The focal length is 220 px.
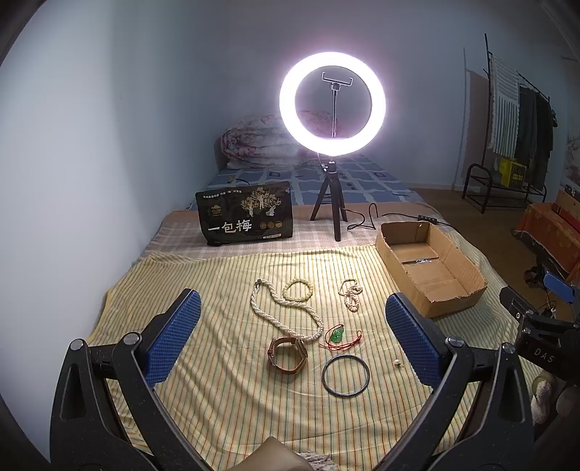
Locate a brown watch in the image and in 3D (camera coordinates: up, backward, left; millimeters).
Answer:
[287,355], at (-190, -298, 5)

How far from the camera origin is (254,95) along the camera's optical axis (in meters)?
1.41

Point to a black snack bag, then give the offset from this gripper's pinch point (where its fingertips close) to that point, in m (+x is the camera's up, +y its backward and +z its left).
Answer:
(245, 214), offset (0.071, -0.410, 0.111)

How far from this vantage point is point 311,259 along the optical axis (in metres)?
0.50

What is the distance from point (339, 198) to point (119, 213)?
0.59 meters

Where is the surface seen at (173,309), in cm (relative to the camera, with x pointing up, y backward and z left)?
(-3.6, -8.5, 5.2)

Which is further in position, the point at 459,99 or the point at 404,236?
the point at 459,99

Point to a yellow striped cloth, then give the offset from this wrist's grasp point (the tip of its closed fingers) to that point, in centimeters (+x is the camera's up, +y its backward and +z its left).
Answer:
(225,391), offset (-19.2, -11.1, 9.1)

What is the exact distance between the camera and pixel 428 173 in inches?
71.41

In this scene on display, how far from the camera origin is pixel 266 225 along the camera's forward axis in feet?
1.83

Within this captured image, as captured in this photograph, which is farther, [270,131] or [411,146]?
[411,146]

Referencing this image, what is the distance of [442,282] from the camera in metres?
0.39

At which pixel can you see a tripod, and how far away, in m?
(336,202), 0.565 m

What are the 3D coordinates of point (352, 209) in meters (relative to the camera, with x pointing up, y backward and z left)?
(0.063, -0.716, -0.202)

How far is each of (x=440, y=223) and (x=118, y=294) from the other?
0.92 m

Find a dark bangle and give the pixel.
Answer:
(346, 376)

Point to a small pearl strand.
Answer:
[351, 295]

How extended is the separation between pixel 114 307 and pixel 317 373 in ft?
1.37

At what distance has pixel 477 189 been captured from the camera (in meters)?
1.82

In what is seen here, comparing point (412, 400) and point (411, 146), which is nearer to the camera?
point (412, 400)

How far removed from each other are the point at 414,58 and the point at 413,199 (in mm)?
1496

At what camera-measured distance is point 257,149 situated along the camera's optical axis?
3.962 ft

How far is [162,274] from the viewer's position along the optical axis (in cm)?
44.9
